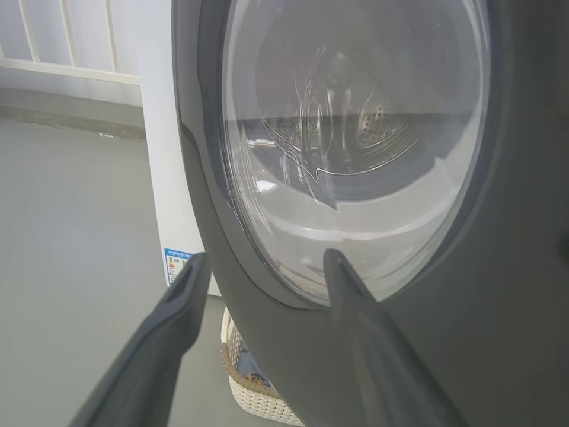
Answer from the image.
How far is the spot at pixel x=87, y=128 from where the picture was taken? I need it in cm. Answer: 115.3 centimeters
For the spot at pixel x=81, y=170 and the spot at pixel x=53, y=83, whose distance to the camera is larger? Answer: the spot at pixel x=53, y=83
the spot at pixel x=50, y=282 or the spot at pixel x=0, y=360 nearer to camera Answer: the spot at pixel x=0, y=360
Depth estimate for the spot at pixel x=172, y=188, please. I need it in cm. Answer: 46.8 centimeters
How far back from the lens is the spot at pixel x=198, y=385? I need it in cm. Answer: 48.5 centimeters
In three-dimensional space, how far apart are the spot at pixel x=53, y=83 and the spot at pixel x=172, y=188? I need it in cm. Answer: 118.1 centimeters
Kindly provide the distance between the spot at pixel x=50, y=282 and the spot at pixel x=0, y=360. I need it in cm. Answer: 16.8 centimeters
